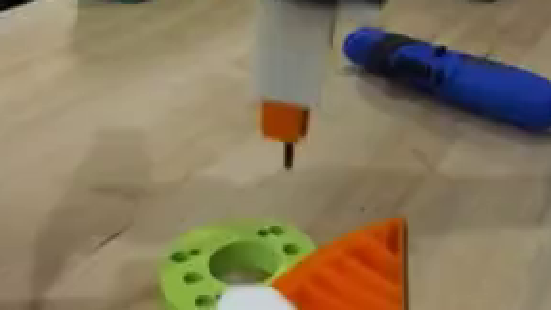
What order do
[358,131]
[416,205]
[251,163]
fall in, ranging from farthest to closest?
[358,131], [251,163], [416,205]

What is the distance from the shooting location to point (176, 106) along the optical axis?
585 millimetres

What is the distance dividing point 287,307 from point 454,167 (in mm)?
403

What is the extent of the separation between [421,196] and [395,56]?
17.4 cm

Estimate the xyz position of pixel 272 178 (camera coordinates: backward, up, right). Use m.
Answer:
(-0.499, -0.017, -0.001)

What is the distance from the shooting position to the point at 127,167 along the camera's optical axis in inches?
20.01

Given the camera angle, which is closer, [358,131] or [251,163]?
[251,163]

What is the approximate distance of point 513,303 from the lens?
0.390m

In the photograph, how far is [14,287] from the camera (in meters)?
0.407

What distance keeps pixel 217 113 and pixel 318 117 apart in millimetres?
80

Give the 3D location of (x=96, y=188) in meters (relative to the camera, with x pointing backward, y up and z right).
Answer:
(-0.488, -0.023, -0.115)

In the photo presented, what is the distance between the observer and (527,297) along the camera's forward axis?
15.45 inches

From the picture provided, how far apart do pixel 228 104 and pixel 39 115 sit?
139 mm

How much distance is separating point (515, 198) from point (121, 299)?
271 mm

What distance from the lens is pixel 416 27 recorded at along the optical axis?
749mm

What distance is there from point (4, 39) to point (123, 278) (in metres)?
0.353

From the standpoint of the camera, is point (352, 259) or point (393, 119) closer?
point (352, 259)

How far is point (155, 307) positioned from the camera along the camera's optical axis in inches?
15.45

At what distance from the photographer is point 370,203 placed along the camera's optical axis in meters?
0.475

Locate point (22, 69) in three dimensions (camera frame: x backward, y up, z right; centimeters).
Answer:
(-63.4, 6.9, -20.5)

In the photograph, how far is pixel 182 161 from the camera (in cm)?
51.6

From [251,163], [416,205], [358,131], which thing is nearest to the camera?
[416,205]
